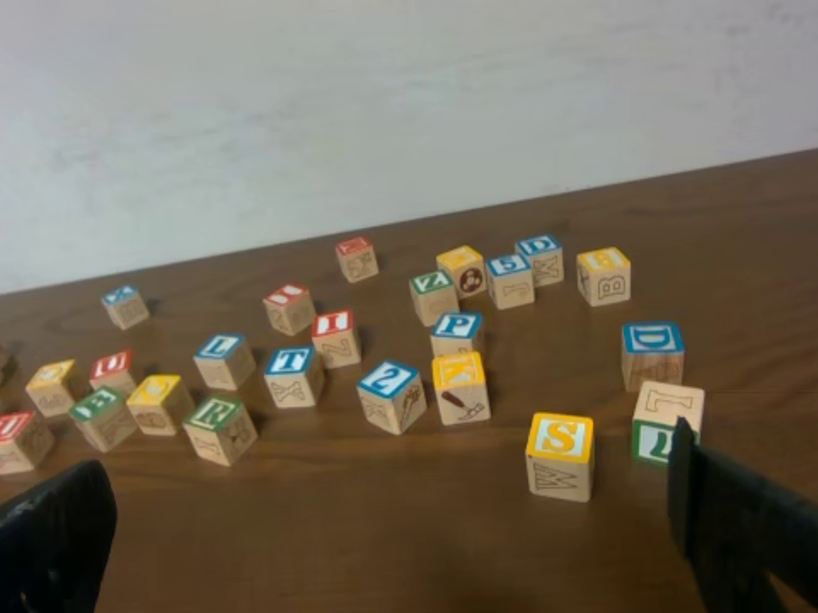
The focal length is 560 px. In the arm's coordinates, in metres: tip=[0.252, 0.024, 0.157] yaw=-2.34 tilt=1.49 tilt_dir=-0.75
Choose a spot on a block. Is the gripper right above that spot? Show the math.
Block: at (561, 435)
Where the gripper would land: below the image
Gap right in the image ≈ 0.060 m
Gap up in the image ≈ 0.145 m
Image right, in the arm's axes = (cos(yaw), sin(yaw)) = (cos(-2.34), sin(-2.34)) = (-0.696, -0.718)
Image up, in the arm's axes = (-sin(yaw), cos(yaw)) = (0.718, -0.696)
Move = gap right × image right + gap up × image up = 0.060 × (-0.696, -0.718) + 0.145 × (0.718, -0.696) = (0.062, -0.144) m
New position = tip + move = (0.252, 0.024) + (0.062, -0.144) = (0.314, -0.120) m
Length of the move = √(0.062² + (-0.144)²) = 0.157 m
Lined up (within 0.02 m)? 0.157 ≥ 0.02, so no
